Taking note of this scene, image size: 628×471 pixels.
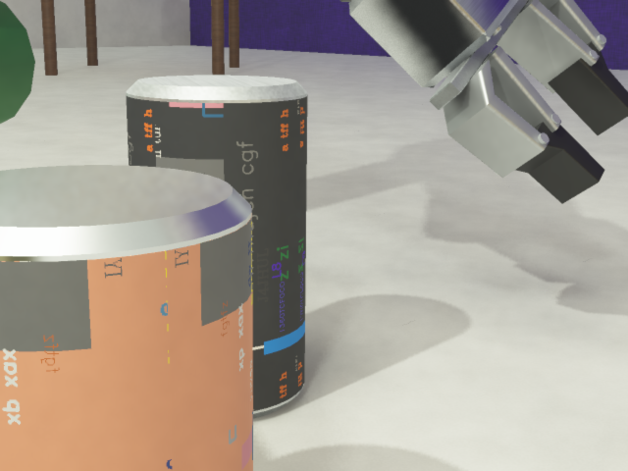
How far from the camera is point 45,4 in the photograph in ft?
6.590

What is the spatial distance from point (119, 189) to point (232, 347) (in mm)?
41

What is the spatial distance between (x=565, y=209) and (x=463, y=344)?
32.5 cm

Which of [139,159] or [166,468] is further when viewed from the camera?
[139,159]

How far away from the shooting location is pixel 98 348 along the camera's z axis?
16.0cm

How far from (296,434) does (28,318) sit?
18.2 cm

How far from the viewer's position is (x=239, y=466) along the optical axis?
0.191 metres

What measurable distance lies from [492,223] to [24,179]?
0.493 meters

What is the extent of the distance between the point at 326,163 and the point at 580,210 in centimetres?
28.6

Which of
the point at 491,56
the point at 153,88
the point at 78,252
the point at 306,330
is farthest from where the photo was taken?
the point at 306,330

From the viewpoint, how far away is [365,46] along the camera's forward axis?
3184 mm

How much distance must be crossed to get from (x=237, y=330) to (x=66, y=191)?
46 mm

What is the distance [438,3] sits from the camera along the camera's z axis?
0.360 meters

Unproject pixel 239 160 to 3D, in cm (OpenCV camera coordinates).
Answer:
(-2.5, -2.5, 30.7)

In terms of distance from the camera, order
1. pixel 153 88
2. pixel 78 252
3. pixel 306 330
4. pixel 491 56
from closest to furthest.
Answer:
pixel 78 252
pixel 153 88
pixel 491 56
pixel 306 330

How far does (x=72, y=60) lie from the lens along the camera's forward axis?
266.0cm

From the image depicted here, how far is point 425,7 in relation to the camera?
1.194 feet

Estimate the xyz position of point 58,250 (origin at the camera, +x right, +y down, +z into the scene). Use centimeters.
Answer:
(-4.4, 0.3, 15.5)

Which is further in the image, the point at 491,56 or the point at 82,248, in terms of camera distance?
the point at 491,56

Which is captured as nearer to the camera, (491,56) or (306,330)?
(491,56)

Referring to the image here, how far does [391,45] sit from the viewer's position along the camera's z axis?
384mm

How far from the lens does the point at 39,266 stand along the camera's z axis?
15.4 cm

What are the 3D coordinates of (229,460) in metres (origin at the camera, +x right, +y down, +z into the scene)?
(-0.017, 0.046, 0.186)
